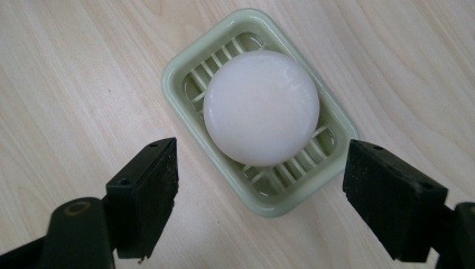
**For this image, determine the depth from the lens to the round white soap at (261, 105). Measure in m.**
0.130 metres

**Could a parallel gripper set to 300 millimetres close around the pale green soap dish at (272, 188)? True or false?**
true

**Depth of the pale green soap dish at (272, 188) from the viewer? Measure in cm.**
16.7 centimetres

